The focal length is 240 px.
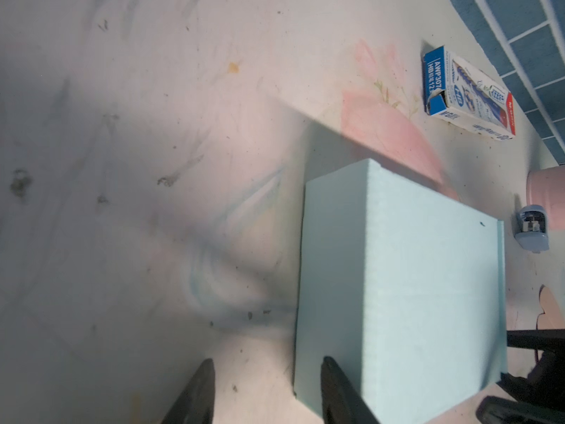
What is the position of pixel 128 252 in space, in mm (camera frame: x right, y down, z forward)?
(-57, 14, 83)

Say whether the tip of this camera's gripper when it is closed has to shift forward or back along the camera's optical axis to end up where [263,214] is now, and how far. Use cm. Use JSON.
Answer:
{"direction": "forward", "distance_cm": 2.9}

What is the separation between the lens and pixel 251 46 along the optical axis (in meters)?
0.125

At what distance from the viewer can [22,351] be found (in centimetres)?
6.3

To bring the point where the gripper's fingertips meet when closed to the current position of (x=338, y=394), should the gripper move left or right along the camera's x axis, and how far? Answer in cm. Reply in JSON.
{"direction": "right", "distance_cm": 2.4}

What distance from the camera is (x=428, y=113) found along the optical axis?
0.226m

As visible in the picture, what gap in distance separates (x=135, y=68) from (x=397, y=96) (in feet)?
0.608

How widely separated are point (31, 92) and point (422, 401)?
7.56 inches

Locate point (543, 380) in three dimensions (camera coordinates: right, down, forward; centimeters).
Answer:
(19.9, 11.9, 18.6)

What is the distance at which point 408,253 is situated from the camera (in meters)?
0.115

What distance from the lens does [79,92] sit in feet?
0.267

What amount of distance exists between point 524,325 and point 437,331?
0.354m

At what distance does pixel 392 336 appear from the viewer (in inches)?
3.92

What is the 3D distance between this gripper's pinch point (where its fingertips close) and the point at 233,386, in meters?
0.022

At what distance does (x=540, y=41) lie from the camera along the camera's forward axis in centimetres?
35.8

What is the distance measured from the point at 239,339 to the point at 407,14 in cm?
26.9

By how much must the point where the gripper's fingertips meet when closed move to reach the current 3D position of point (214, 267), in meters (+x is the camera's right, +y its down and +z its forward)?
(-0.023, -0.035, 0.011)

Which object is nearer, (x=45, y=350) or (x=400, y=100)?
(x=45, y=350)

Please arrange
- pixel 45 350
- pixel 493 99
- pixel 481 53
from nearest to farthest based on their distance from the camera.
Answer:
1. pixel 45 350
2. pixel 493 99
3. pixel 481 53

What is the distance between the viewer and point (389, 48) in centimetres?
20.1

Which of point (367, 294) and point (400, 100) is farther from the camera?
point (400, 100)

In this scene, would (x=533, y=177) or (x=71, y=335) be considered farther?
(x=533, y=177)

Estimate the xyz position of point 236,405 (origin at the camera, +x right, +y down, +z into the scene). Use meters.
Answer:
(-0.021, 0.080, 0.099)

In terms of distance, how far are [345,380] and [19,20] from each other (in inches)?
5.96

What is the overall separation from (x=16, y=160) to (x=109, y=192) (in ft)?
0.083

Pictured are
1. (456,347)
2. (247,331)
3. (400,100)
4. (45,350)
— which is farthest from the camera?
(400,100)

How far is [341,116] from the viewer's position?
16.0 centimetres
